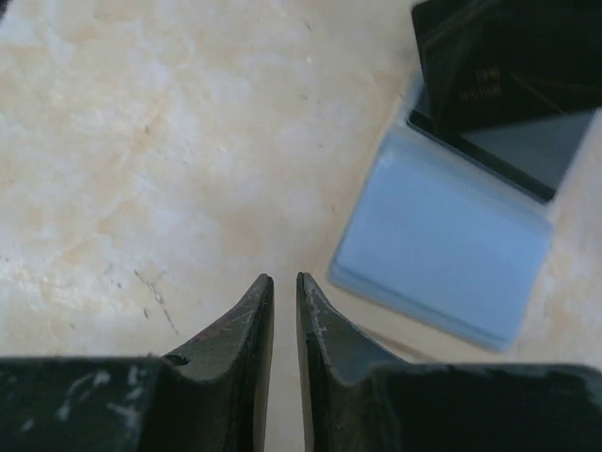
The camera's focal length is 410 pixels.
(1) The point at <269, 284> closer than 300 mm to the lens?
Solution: Yes
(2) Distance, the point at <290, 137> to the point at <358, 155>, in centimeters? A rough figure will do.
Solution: 3
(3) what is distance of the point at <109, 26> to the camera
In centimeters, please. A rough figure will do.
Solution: 16
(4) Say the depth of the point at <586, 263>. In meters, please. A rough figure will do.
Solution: 0.21
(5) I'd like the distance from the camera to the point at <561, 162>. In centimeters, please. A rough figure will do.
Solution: 20
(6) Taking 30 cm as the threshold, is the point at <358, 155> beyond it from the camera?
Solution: No
